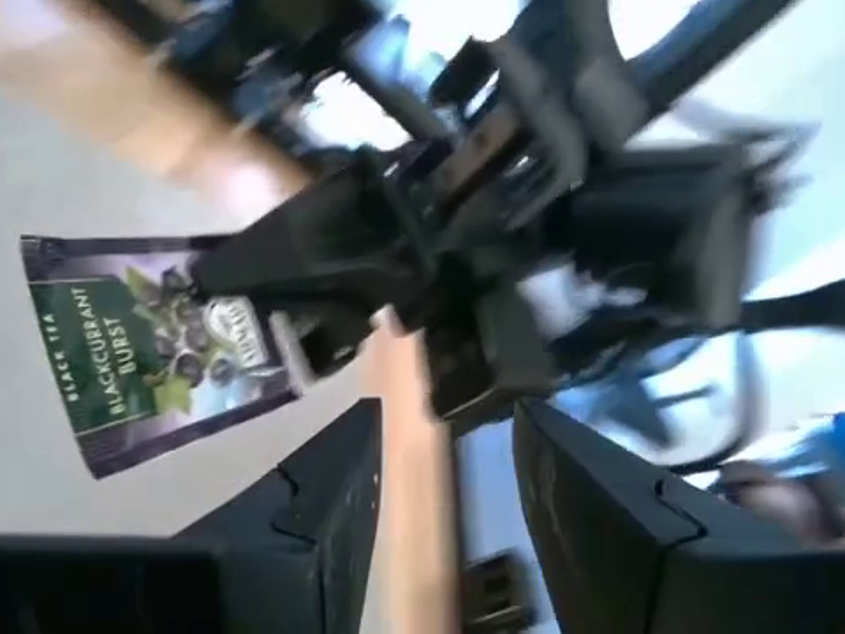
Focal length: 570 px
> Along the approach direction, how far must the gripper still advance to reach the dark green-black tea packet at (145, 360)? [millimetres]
55
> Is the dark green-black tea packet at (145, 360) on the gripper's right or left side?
left
